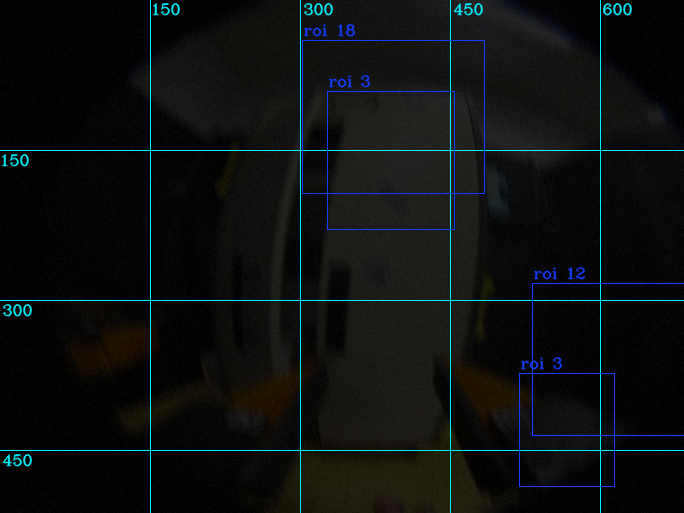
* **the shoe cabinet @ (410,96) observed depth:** 38.3 cm
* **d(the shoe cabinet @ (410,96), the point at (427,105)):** 5.1 cm
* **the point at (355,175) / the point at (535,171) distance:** 127.3 cm
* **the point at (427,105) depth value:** 37.3 cm
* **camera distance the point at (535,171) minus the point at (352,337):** 53.5 cm
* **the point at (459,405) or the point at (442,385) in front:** the point at (459,405)
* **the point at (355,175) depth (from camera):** 37.8 cm
